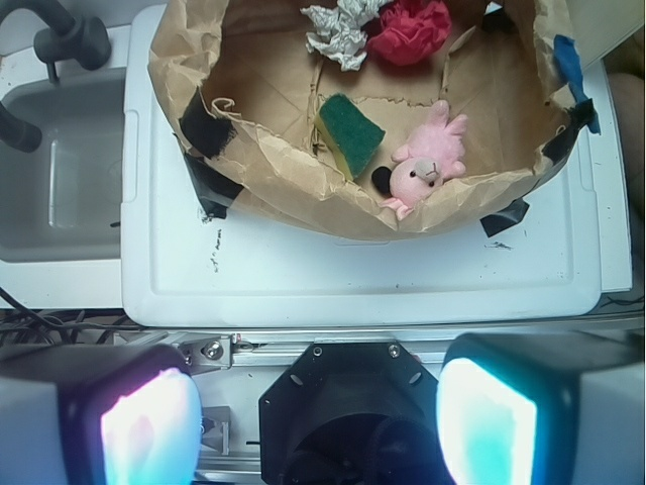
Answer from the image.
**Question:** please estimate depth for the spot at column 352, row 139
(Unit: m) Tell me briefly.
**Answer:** Around 0.25 m.

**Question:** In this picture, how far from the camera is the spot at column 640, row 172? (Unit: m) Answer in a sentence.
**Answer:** The spot at column 640, row 172 sits about 0.27 m away.

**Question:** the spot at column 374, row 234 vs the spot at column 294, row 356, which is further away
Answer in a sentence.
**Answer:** That's the spot at column 294, row 356.

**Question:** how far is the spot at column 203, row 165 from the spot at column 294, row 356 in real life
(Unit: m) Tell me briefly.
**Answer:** Around 0.17 m, point to point.

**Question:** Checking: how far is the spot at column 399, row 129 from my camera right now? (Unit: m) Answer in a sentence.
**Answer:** That's 0.28 m.

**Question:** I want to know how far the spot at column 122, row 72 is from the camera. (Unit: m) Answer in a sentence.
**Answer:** I'd say 0.31 m.

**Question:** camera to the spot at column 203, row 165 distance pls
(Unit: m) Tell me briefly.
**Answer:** Somewhere near 0.19 m.

